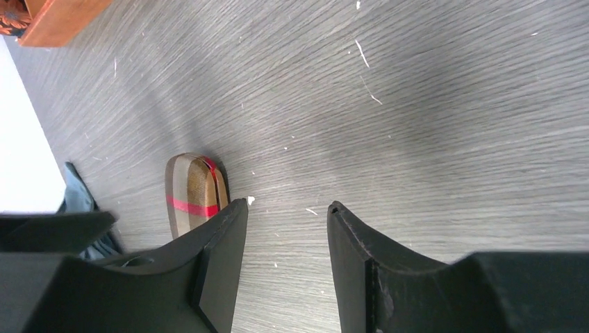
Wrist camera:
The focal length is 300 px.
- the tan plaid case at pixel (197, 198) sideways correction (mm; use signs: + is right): -76
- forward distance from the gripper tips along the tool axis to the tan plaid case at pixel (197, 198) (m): 0.064
